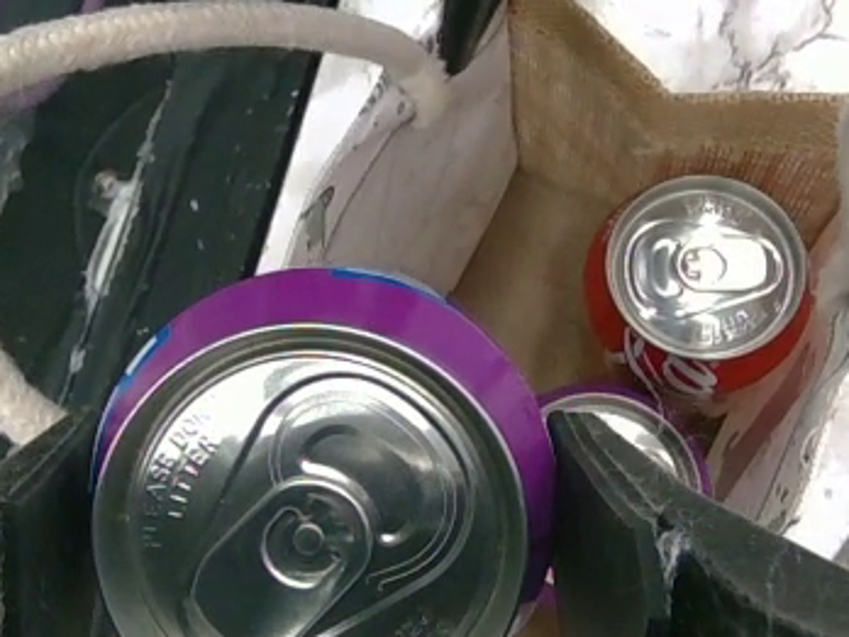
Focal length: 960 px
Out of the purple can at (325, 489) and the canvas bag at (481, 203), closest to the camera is the purple can.
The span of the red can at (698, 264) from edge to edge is 61mm.
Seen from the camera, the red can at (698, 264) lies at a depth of 267mm.
